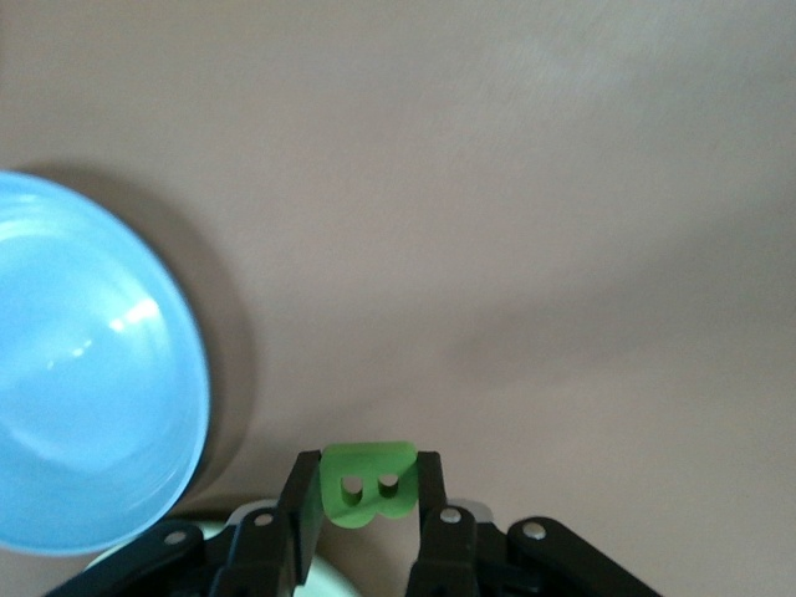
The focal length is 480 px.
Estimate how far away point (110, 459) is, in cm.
26.4
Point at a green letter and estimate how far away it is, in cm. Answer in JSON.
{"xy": [366, 481], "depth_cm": 14.8}
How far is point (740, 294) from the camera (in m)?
0.217
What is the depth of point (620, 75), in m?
0.205
